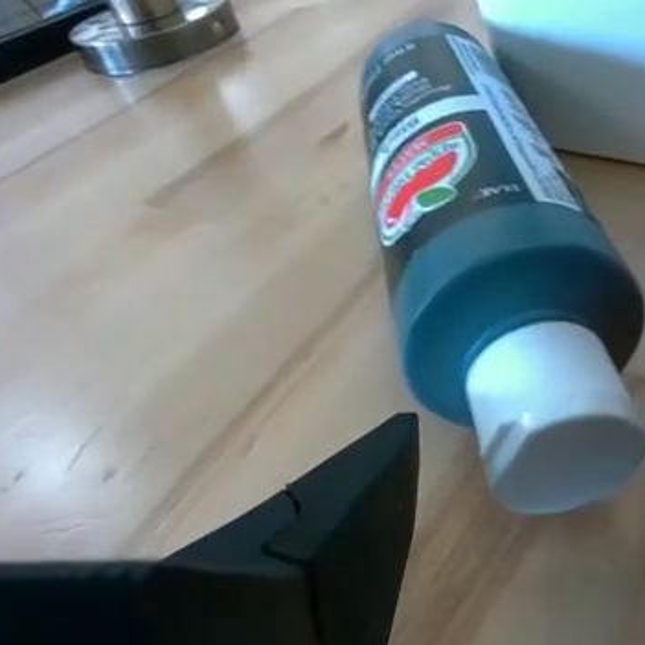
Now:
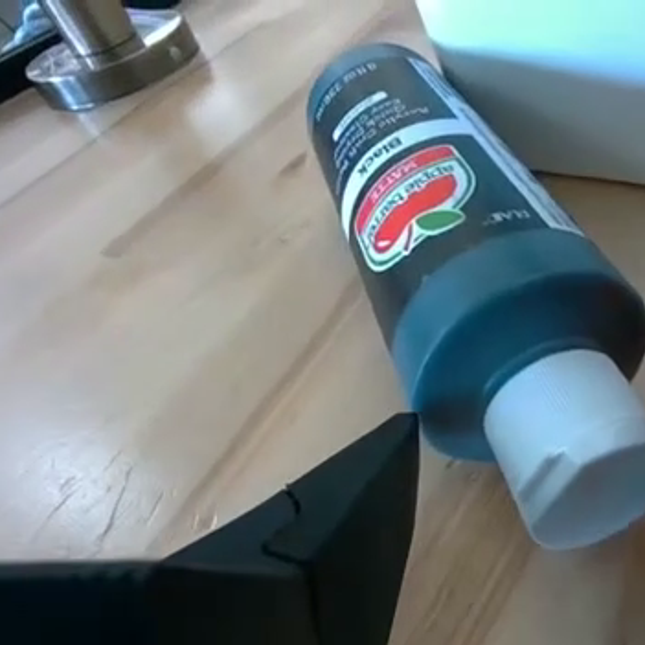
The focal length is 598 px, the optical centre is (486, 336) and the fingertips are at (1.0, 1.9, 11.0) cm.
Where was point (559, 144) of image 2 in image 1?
[593, 125]
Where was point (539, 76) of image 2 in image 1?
[580, 59]
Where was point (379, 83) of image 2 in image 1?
[413, 63]
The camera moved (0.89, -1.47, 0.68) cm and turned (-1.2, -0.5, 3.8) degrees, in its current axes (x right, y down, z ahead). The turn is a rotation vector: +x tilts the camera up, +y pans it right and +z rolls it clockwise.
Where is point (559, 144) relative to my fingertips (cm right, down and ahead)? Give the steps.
Same point in image 1: (593, 125)
Lens distortion: small
With the camera's turn undone = (593, 125) rotated by (1.2, 0.5, -3.8) degrees = (584, 104)
Parallax in y = 104 - 144 = -40 px
Pixels from centre = 104 - 336 = -232 px
Depth = (focal length * move down - pixels from centre * move ahead) / parallax = (598 * (-1.47) - (-232) * 0.68) / (-40) = (-879.06 - (-157.76)) / (-40) = -721.3 / (-40) = 18.0 cm
Right of the camera = (x - centre x) * depth / focal length = (559 - 486) * 18.0 / 598 = 2.2 cm
Down from the camera = (y - centre y) * depth / focal length = (144 - 336) * 18.0 / 598 = -5.8 cm
From the fingertips = (right, down, depth) - fingertips = (2.2, -5.8, 18.0) - (1.0, 1.9, 11.0) = (1.2, -7.7, 7.0) cm
If I closed now, would that point be between the fingertips? no
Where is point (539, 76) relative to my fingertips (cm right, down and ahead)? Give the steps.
Same point in image 1: (580, 59)
Lens distortion: small
With the camera's turn undone = (580, 59) rotated by (1.2, 0.5, -3.8) degrees = (567, 37)
Parallax in y = 37 - 76 = -39 px
Pixels from centre = 37 - 336 = -299 px
Depth = (focal length * move down - pixels from centre * move ahead) / parallax = (598 * (-1.47) - (-299) * 0.68) / (-39) = (-879.06 - (-203.32)) / (-39) = -675.74 / (-39) = 17.3 cm
Right of the camera = (x - centre x) * depth / focal length = (539 - 486) * 17.3 / 598 = 1.5 cm
Down from the camera = (y - centre y) * depth / focal length = (76 - 336) * 17.3 / 598 = -7.5 cm
From the fingertips = (right, down, depth) - fingertips = (1.5, -7.5, 17.3) - (1.0, 1.9, 11.0) = (0.5, -9.4, 6.3) cm
If I closed now, would that point be between the fingertips? no
